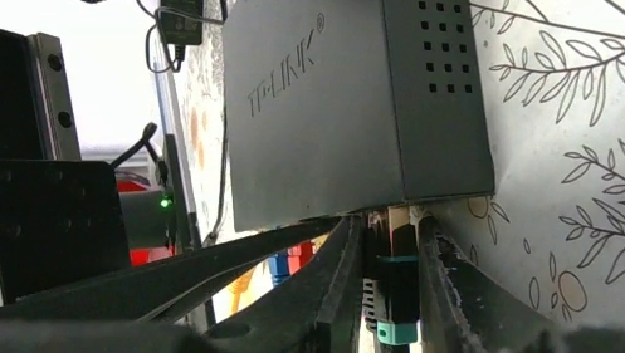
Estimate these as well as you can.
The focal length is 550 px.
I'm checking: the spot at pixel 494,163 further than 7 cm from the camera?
Yes
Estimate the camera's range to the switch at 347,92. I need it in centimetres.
Roughly 13.8 cm
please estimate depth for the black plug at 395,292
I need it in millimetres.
Roughly 135 mm
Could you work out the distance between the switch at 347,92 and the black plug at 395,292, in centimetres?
Roughly 5.2 cm
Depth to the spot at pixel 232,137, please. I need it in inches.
Roughly 10.1 in
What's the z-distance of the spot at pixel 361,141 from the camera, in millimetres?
Roughly 132 mm
